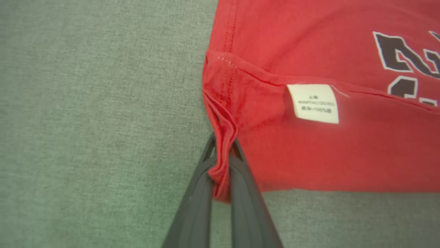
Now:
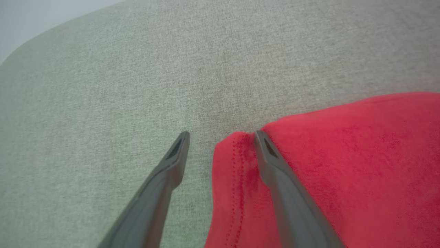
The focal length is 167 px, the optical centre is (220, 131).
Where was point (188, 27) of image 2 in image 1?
out of view
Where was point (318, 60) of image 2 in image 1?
out of view
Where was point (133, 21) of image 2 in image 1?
out of view
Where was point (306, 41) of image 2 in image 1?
out of view
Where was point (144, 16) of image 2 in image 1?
out of view
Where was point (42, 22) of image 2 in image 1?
out of view
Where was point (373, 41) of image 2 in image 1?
out of view
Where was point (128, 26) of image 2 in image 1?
out of view
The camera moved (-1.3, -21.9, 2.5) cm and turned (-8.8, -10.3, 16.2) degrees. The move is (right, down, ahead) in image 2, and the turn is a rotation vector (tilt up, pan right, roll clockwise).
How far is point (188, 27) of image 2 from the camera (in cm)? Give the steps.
In image 1: out of view, so can't triangulate
Depth by eye ~ 13.6 cm
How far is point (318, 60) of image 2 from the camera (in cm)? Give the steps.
In image 1: out of view, so can't triangulate
Depth by eye ~ 11.0 cm
